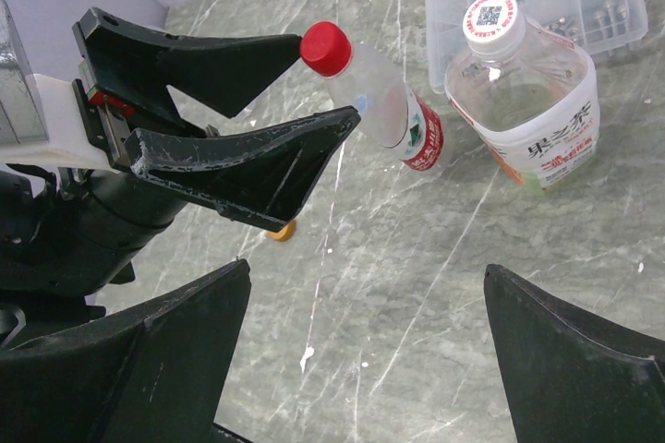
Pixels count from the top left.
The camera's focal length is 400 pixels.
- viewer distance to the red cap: 25.9 cm
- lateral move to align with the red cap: left: 3.0 cm
